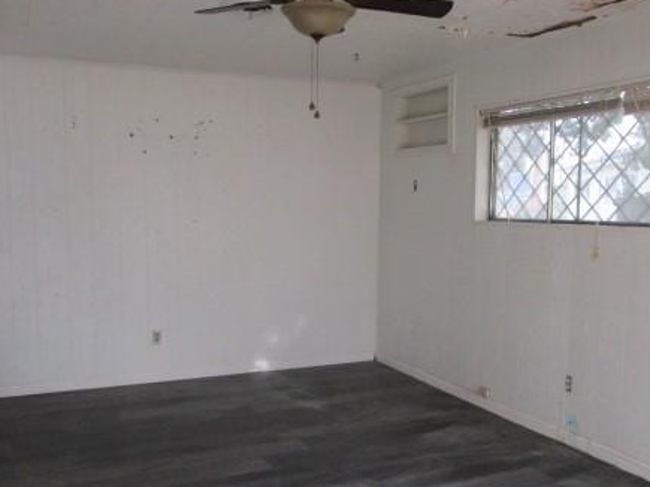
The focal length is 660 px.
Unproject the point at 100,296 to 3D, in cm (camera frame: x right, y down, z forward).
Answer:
(-158, 37, 460)

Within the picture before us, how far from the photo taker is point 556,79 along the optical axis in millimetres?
3729

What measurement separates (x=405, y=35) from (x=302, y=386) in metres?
2.49

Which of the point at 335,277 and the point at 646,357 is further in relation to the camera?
the point at 335,277

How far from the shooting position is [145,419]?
3995mm

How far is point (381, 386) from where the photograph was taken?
479 cm

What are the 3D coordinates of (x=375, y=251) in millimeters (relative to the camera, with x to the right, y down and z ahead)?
(419, 71, 5511)

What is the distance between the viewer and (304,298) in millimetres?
5271

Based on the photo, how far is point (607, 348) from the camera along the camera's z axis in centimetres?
344

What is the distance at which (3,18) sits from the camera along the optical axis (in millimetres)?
3403

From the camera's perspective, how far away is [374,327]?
5544 millimetres

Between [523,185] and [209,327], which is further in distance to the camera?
[209,327]

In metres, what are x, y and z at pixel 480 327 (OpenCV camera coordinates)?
(1.01, 0.55, 4.33)

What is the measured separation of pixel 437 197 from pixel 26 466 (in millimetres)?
3096

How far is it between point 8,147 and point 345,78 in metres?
2.47

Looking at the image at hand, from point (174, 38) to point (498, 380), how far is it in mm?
2844

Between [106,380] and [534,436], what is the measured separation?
2.89 m

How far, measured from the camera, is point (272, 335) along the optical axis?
517 centimetres

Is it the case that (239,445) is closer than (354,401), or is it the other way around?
(239,445)

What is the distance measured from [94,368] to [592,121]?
3565mm

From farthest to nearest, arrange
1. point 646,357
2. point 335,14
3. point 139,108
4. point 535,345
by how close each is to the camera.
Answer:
point 139,108 > point 535,345 > point 646,357 > point 335,14

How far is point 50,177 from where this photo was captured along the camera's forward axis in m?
4.43

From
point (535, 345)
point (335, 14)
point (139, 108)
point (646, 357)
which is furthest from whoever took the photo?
point (139, 108)
